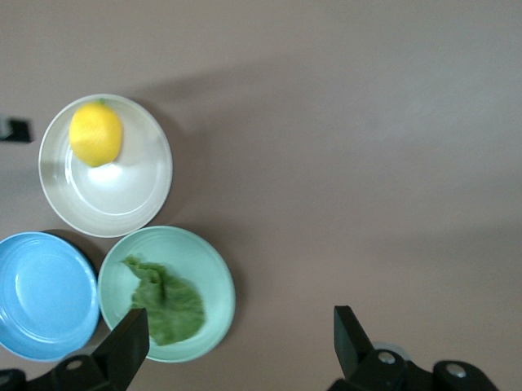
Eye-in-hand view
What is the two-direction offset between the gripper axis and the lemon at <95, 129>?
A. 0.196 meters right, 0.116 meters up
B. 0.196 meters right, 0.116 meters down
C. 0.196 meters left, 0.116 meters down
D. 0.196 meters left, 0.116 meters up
D. 0.196 meters left, 0.116 meters up
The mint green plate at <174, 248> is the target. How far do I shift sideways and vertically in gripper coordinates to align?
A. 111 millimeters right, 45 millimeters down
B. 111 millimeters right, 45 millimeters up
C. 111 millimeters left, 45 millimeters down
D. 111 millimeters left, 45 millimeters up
C. 111 millimeters left, 45 millimeters down
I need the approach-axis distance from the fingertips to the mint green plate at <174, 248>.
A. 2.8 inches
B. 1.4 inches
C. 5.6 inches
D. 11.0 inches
D. 11.0 inches
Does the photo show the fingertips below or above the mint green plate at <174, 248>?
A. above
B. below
B. below
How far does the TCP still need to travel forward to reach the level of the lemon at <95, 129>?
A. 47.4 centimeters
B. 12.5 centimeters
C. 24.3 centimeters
C. 24.3 centimeters
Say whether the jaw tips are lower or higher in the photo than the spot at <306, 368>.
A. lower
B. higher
B. higher
